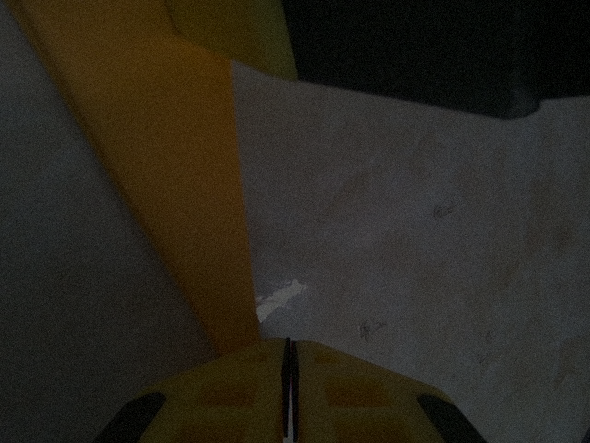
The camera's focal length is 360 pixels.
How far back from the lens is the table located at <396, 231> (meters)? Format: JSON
{"result_m": 0.126}
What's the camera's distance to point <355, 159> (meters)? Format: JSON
{"result_m": 0.113}
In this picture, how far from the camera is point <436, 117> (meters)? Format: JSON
{"result_m": 0.134}
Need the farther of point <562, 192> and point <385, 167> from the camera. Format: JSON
{"result": "point <562, 192>"}
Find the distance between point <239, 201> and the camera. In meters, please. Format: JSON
{"result_m": 0.091}
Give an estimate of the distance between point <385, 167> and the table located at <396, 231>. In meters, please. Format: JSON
{"result_m": 0.023}
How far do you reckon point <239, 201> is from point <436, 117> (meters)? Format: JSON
{"result_m": 0.086}
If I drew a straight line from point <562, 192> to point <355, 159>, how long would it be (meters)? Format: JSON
{"result_m": 0.158}
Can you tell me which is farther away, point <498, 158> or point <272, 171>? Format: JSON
{"result": "point <498, 158>"}
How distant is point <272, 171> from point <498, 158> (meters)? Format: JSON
{"result_m": 0.117}
